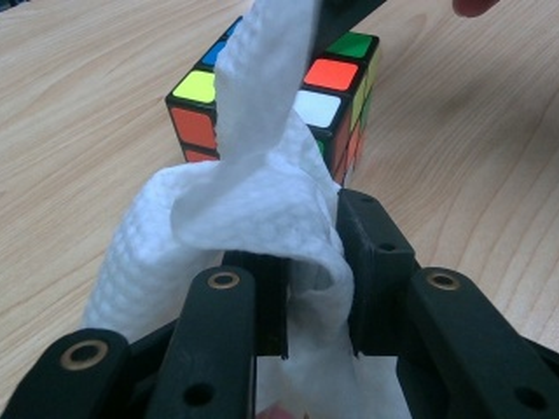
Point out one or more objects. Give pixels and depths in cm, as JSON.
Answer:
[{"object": "white wipe", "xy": [255, 185], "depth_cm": 8.5}]

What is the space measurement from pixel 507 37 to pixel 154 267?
9.70 inches

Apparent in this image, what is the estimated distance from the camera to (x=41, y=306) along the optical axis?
5.52 inches

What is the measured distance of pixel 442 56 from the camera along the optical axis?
0.719 feet

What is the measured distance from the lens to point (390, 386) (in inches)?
3.57

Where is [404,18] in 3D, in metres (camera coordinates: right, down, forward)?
(0.081, -0.125, 0.247)

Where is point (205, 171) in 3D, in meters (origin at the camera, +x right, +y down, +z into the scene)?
(-0.017, -0.009, 0.088)

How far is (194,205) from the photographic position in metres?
0.086

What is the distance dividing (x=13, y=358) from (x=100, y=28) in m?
0.227

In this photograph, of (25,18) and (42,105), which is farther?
(25,18)

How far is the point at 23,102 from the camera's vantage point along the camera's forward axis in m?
0.219

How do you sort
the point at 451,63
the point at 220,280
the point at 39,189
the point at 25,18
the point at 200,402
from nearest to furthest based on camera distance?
the point at 200,402 < the point at 220,280 < the point at 39,189 < the point at 451,63 < the point at 25,18

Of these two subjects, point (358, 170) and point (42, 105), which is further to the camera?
point (42, 105)

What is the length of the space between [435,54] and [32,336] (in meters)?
0.241

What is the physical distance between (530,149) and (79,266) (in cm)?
20.2

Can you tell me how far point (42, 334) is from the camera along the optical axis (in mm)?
134

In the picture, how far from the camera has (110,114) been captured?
206 mm

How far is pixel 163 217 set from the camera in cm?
8.6
